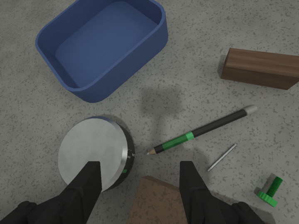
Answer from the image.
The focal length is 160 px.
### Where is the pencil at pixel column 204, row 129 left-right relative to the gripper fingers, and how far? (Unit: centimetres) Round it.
7 cm to the right

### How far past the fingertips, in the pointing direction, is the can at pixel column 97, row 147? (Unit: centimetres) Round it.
5 cm

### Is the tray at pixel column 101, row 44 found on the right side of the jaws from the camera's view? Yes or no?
no

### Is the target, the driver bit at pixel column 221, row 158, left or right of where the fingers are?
right

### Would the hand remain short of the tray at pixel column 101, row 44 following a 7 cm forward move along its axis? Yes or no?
yes

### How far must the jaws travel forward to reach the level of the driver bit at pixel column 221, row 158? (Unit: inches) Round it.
2 in

